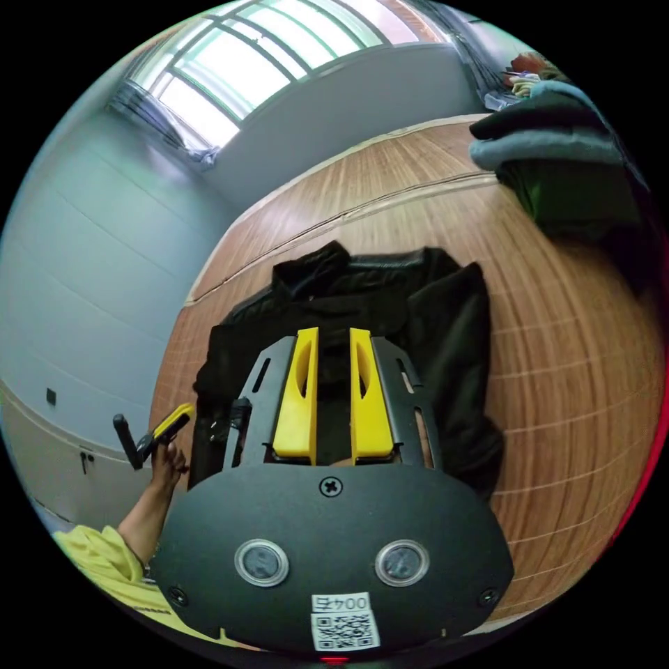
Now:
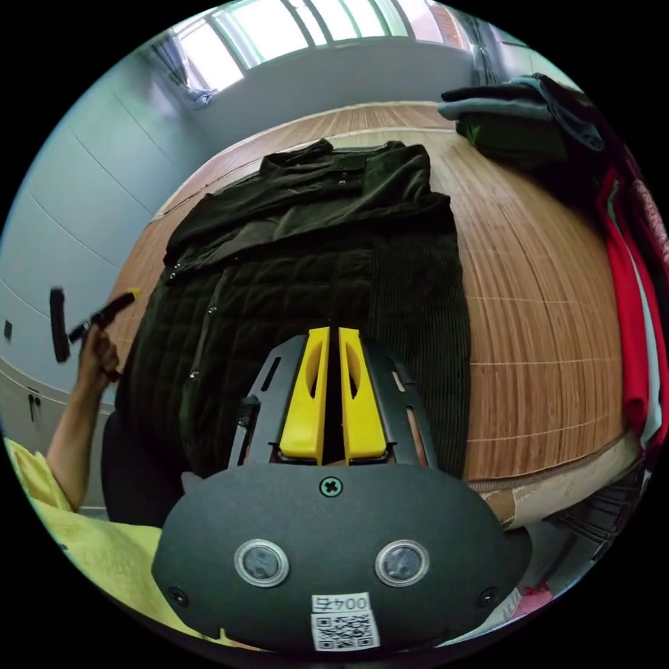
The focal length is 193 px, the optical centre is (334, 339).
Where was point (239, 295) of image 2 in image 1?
hidden
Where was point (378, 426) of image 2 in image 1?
moved
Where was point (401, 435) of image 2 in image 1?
on the gripper
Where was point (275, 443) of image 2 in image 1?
on the gripper
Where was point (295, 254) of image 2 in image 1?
hidden
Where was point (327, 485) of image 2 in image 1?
on the gripper
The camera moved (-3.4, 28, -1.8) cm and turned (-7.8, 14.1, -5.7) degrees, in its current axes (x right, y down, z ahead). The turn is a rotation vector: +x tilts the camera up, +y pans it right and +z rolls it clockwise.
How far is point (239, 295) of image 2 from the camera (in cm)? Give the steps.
In image 1: hidden, so can't triangulate
Depth by eye ≈ 24.6 cm
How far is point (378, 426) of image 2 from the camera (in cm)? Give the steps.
In image 1: it moved, so can't triangulate
Depth by eye ≈ 6.7 cm
